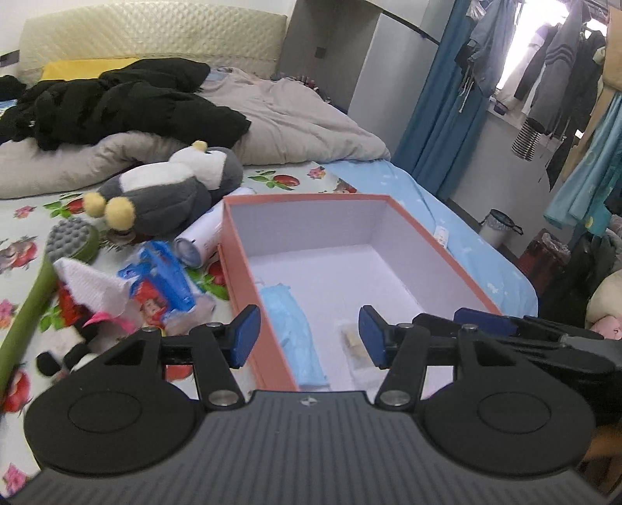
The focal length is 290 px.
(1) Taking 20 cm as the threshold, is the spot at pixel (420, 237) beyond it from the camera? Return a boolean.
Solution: true
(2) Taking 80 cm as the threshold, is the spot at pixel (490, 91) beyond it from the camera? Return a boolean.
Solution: true
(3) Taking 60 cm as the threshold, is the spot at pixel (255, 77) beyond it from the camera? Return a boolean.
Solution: true
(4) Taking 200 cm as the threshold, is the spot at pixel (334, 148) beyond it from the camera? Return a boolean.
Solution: false
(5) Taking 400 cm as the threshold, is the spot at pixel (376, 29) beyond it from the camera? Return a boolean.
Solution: false
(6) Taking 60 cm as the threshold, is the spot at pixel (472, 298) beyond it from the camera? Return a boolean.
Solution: false
